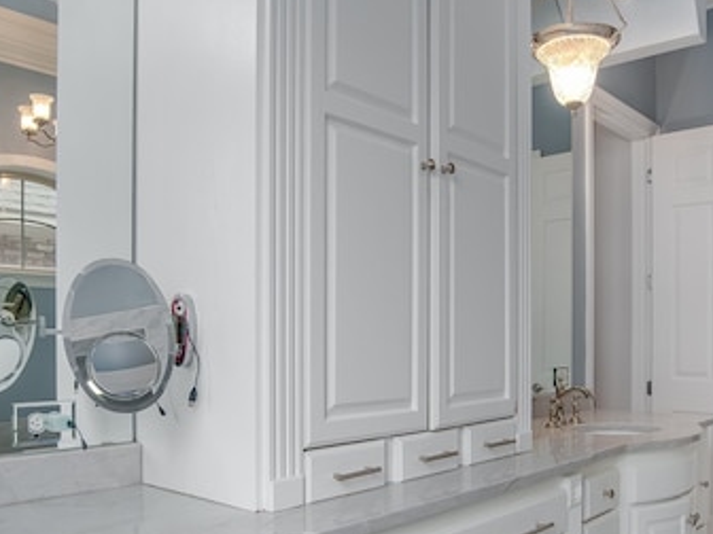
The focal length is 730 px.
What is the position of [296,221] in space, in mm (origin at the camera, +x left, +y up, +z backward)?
(123, 90, -1524)

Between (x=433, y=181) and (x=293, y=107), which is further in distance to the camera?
(x=433, y=181)

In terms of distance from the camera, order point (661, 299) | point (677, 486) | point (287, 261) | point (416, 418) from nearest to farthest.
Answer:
point (287, 261)
point (416, 418)
point (677, 486)
point (661, 299)

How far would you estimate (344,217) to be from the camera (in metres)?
1.63

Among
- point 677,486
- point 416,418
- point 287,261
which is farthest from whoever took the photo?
point 677,486

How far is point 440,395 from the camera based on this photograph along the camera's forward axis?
1.84 m

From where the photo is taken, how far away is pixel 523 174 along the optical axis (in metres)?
2.22

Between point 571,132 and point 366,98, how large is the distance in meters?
2.06

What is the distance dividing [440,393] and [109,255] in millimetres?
882

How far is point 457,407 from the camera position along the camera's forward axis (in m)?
1.89

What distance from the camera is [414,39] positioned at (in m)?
1.86

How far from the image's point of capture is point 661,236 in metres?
4.09

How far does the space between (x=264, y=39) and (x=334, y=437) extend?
835 millimetres

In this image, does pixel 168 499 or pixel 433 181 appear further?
pixel 433 181

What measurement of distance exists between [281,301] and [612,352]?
2.98 m

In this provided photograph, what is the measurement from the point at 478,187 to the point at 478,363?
48cm

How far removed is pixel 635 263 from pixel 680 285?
26 cm

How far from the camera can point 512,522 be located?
1.73 metres

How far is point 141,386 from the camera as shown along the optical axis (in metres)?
1.55

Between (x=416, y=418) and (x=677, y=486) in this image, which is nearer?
(x=416, y=418)

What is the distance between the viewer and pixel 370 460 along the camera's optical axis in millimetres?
1643

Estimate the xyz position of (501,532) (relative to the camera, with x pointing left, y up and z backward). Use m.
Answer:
(-0.35, -0.63, -1.69)

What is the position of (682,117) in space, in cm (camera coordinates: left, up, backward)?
(-186, 84, -426)
